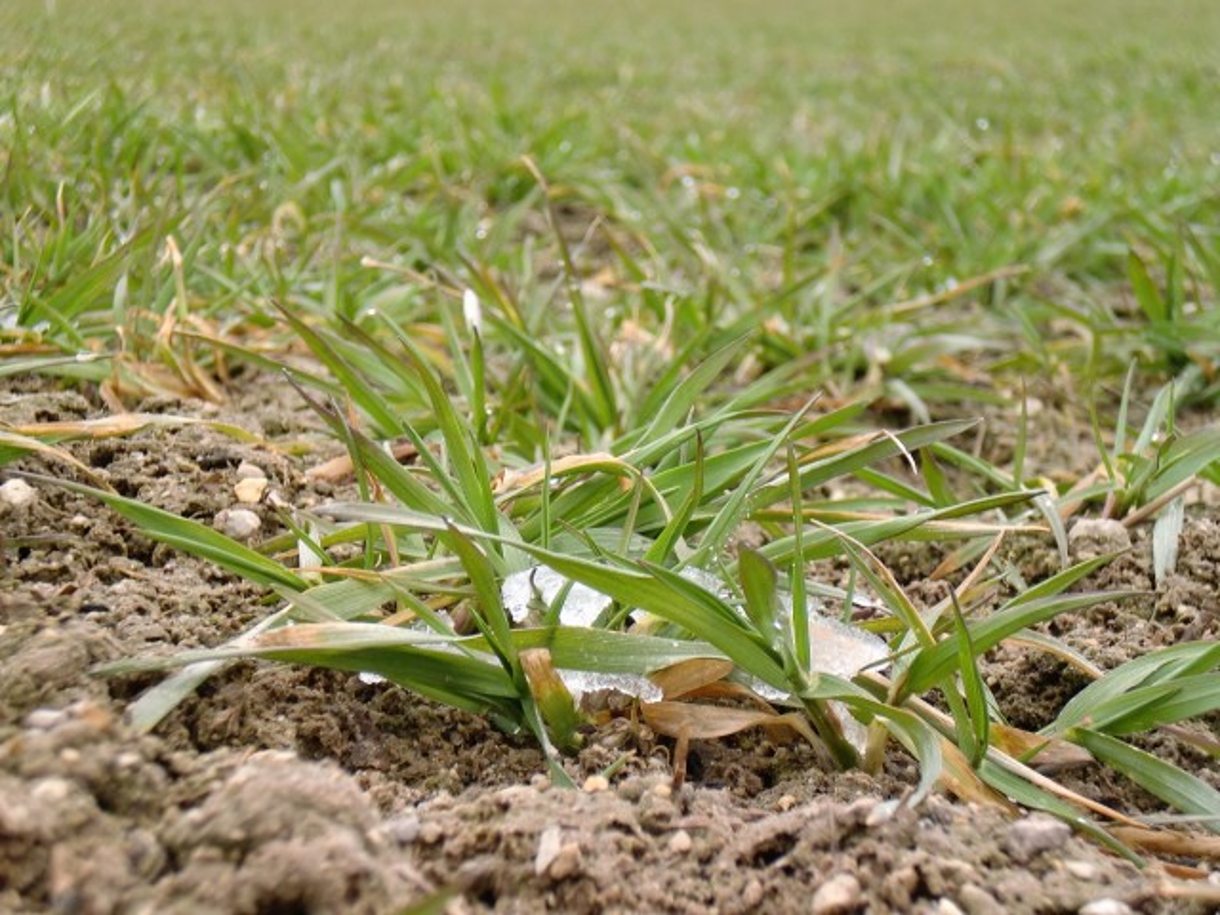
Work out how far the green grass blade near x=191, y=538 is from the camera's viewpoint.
Close to 31.8 cm.

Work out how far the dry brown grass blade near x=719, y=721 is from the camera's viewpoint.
Close to 30.8 cm.

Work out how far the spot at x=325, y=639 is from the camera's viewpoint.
Close to 29.6 cm.

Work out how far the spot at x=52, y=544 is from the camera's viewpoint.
Close to 33.2 cm.

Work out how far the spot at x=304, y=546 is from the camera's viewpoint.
Close to 33.3 cm.

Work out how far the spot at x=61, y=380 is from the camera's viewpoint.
Close to 40.5 cm.

